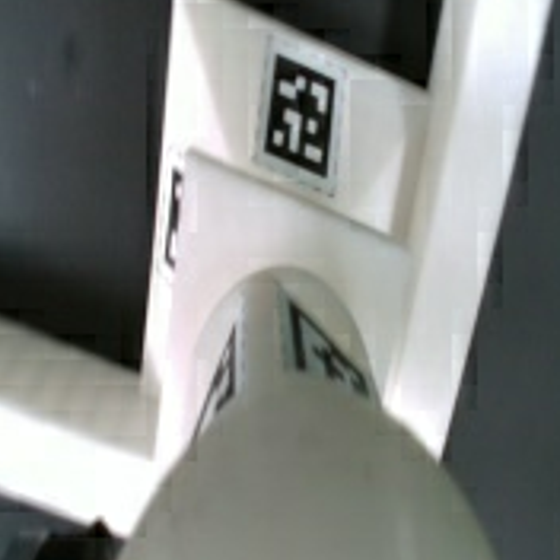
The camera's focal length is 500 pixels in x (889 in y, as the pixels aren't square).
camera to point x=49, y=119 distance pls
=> Somewhere near 18.0 cm.
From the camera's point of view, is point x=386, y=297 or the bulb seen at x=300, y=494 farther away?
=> It would be point x=386, y=297.
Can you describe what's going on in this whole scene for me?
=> A rounded, pale object, resembling a light bulb, fills the bottom of the view and narrows toward a white structure. The structure carries several black-and-white square-patterned markers, and the surface around it is dark.
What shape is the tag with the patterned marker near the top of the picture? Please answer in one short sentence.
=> It is rectangular.
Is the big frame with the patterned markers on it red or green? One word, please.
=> White
